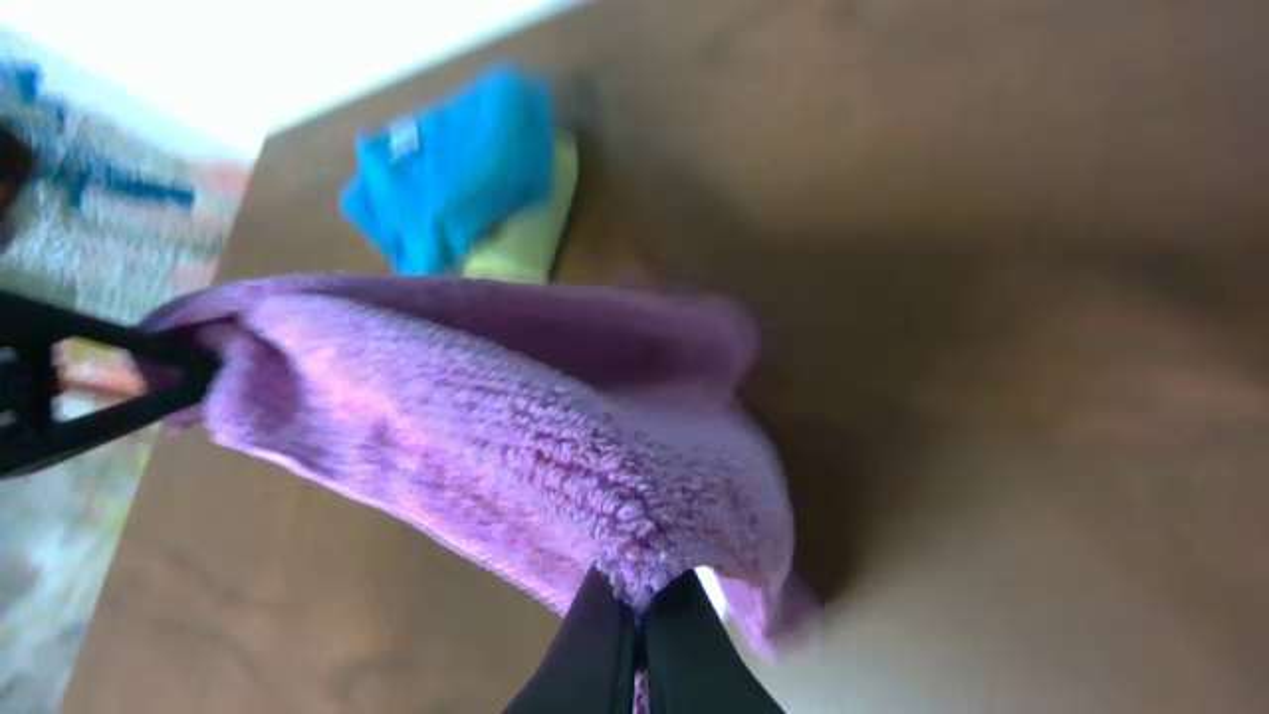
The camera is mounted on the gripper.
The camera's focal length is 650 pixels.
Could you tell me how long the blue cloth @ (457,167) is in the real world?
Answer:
16.3cm.
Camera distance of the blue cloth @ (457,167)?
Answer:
44.5cm.
